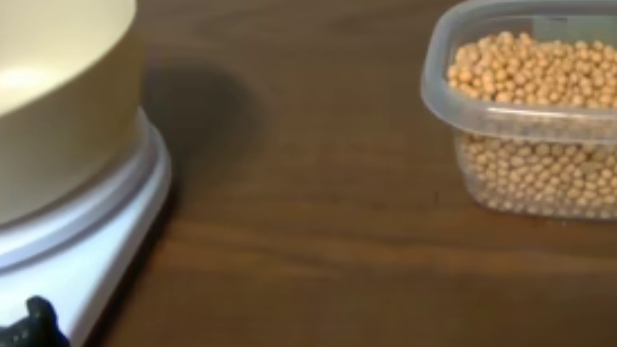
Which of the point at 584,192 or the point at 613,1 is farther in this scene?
the point at 613,1

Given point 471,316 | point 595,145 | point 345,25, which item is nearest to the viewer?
point 595,145

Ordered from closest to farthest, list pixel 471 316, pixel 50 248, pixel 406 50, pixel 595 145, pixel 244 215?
pixel 595 145
pixel 471 316
pixel 50 248
pixel 244 215
pixel 406 50

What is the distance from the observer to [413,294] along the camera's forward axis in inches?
12.74

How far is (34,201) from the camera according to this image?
0.330 m

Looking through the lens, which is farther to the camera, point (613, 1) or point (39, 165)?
point (613, 1)

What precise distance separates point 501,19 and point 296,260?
0.531 feet

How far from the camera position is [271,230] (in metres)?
0.372

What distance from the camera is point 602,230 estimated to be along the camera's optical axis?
0.331 metres

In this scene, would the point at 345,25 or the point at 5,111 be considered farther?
the point at 345,25

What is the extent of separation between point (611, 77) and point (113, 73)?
0.747 ft

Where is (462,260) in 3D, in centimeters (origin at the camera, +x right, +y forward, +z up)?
(7.1, 33.4, -4.0)

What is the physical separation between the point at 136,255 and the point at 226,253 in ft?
0.147

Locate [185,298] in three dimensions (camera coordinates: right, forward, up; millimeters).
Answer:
(-53, 347, -55)

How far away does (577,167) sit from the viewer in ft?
1.005

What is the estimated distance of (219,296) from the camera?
1.130 ft

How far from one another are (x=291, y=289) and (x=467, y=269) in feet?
0.260

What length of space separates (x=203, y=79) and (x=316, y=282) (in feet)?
0.694

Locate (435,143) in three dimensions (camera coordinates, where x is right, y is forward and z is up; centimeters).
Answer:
(7.2, 40.4, 1.7)

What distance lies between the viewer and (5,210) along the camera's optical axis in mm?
325

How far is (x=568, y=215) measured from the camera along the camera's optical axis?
13.10 inches

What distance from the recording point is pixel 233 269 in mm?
356

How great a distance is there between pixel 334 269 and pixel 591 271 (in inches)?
4.55
